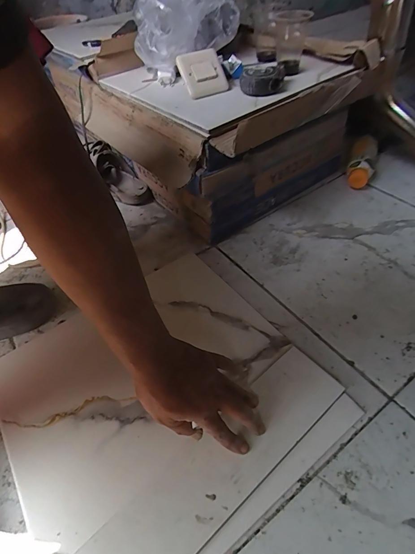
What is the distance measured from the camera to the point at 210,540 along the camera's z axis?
1.110ft

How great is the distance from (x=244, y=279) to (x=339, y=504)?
35.5cm

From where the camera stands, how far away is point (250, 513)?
1.168 ft

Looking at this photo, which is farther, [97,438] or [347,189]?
[347,189]

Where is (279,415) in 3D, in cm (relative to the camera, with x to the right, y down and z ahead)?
(9.3, 17.7, 41.5)

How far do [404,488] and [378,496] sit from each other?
0.03 meters

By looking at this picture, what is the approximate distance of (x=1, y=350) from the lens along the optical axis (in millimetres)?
536

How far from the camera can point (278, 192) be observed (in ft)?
2.32

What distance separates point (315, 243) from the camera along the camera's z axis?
25.31 inches

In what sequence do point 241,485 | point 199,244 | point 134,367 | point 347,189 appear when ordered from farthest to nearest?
1. point 347,189
2. point 199,244
3. point 241,485
4. point 134,367

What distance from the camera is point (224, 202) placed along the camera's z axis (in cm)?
63.0

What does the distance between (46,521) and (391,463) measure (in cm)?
40.6

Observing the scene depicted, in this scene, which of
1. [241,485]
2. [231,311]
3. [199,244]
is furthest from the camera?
[199,244]

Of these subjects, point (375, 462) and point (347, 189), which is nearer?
point (375, 462)

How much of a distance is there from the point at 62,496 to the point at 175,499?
0.455 feet

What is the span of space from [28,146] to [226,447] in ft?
1.19

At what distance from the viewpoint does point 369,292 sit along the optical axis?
550mm

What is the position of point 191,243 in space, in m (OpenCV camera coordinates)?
(-0.033, -0.071, 0.678)

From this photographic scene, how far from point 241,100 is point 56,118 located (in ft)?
1.57

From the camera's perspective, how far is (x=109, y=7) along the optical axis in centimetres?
189.7

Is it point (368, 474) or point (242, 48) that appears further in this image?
point (242, 48)

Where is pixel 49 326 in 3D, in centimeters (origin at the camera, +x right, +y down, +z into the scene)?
(-27.4, 8.6, 56.1)

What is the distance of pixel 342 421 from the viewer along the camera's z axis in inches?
16.34
